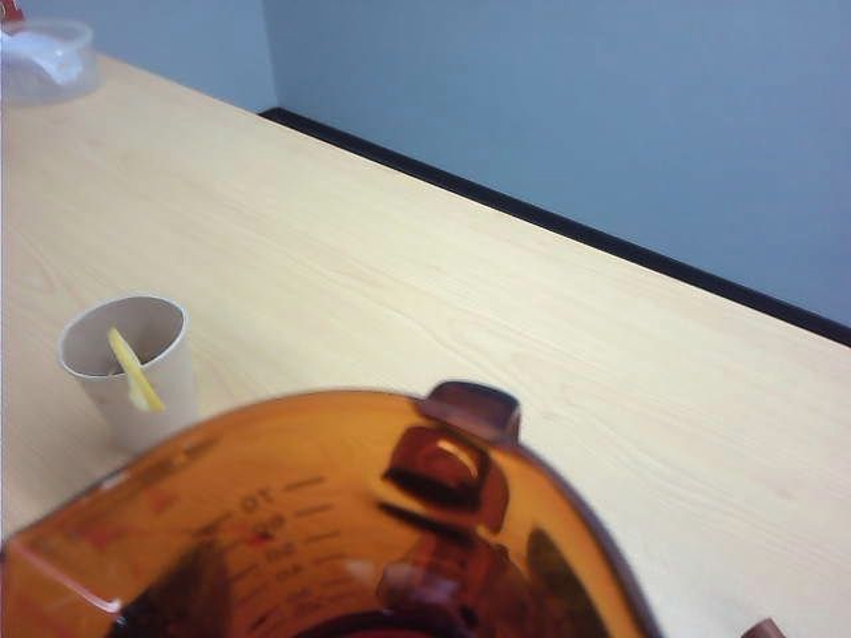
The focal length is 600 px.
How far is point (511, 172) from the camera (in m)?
1.917
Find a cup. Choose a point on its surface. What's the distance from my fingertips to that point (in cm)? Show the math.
Where the fingertips would meet: at (376, 552), depth ≈ 9.6 cm
Cup: at (152, 322), depth ≈ 41.3 cm
Ahead = object depth − fingertip depth = 41.3 − 9.6 = 31.7 cm
Right of the fingertips ≈ -18.2 cm
Down from the fingertips ≈ -3.4 cm
Total distance = √(ahead² + right² + down²) = √(31.7² + (-18.2)² + (-3.4)²) = 36.7 cm
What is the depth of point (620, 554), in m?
0.375
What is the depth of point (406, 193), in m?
0.706
